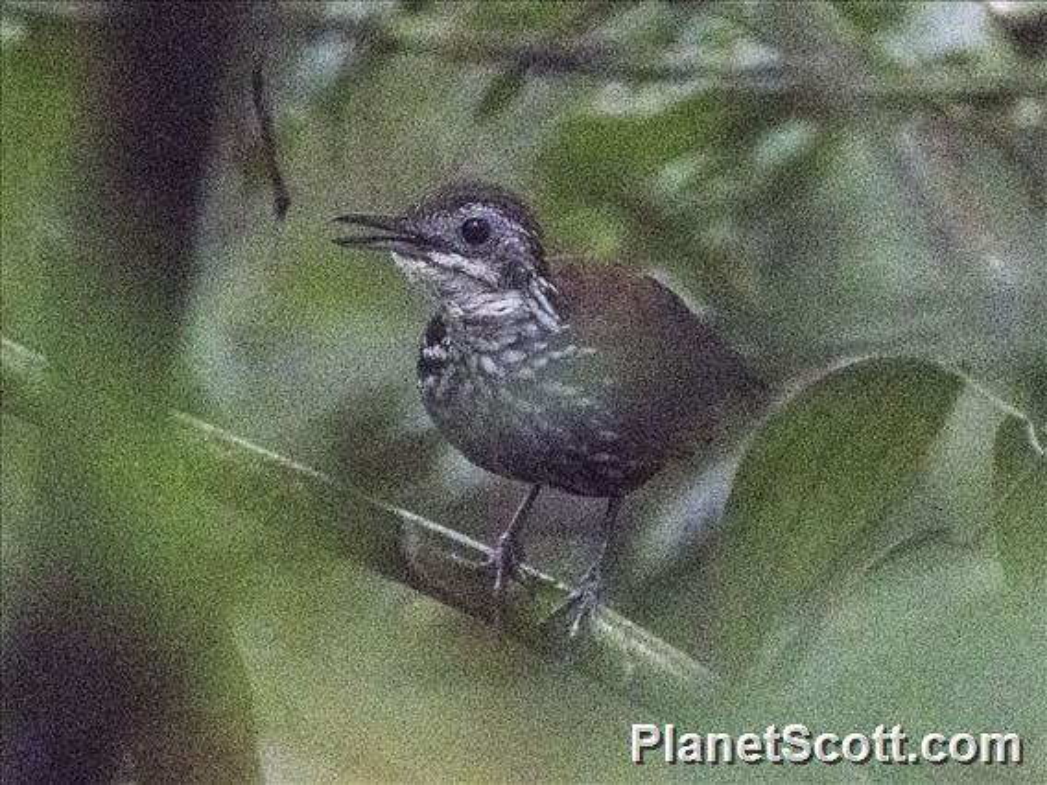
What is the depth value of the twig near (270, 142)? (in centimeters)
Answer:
55.0 centimeters
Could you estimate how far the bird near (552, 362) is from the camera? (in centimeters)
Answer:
54.5 centimeters
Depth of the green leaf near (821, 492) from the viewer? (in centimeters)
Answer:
54.0 centimeters
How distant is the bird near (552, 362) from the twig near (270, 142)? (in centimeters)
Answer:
9.2 centimeters
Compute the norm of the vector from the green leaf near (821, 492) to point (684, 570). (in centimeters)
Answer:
4.0 centimeters
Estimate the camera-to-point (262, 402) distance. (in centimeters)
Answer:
55.0 centimeters
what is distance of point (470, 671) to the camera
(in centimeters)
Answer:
54.8 centimeters
